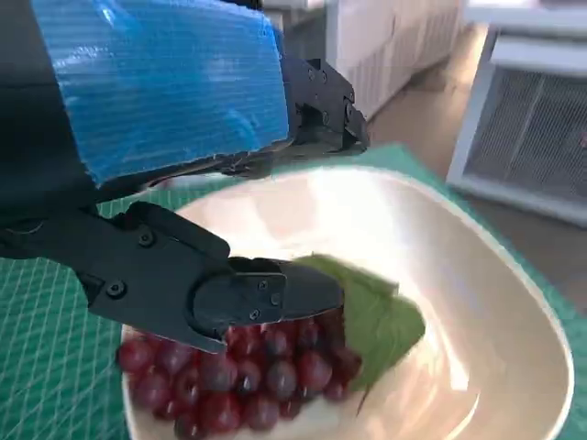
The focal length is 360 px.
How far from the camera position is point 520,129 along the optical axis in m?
1.166

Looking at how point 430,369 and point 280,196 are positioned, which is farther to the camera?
point 280,196

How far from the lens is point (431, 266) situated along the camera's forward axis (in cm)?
28.5

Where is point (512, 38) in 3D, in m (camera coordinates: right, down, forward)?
(0.597, -0.498, 0.966)

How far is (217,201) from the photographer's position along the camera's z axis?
0.298 metres

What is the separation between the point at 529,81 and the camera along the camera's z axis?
42.33 inches

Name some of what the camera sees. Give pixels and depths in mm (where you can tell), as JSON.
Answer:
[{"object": "green leaf", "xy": [371, 311]}, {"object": "grapes", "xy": [241, 374], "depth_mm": 193}, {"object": "cream plate", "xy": [495, 302]}]

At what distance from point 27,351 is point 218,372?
0.543 feet

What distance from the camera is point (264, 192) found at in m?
0.316

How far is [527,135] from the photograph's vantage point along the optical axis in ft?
3.823

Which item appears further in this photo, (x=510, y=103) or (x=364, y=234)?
(x=510, y=103)

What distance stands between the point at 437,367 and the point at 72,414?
0.759 ft

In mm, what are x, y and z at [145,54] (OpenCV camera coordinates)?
(-22, -25, 53)

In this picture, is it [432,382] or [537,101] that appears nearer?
[432,382]

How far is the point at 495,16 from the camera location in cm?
94.9

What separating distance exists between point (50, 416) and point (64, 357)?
4.2cm

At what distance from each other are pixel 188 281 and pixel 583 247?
4.842 feet

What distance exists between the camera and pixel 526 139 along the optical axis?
1172 millimetres
